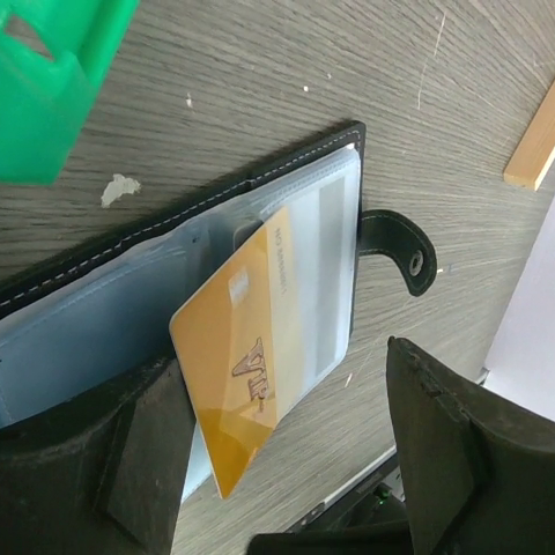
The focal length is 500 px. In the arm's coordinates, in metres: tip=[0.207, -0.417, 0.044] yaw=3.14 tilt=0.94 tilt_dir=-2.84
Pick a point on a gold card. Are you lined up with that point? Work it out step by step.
Gold card: pixel (236, 326)
Spot straight below the gripper: (265, 326)
Gap right in the image ≈ -0.013 m
Gap up in the image ≈ 0.010 m
Image right, in the arm's axes = (cos(yaw), sin(yaw)) = (cos(3.14), sin(3.14)) = (-1.000, 0.002)
Image up, in the arm's axes = (-sin(yaw), cos(yaw)) = (-0.002, -1.000)
Move = gap right × image right + gap up × image up = -0.013 × (-1.000, 0.002) + 0.010 × (-0.002, -1.000) = (0.013, -0.010) m
New position = tip + move = (0.207, -0.417) + (0.013, -0.010) = (0.220, -0.427) m
Length of the move = √(0.013² + (-0.010)²) = 0.016 m
Lined up (within 0.02 m)? 0.016 < 0.02, so yes
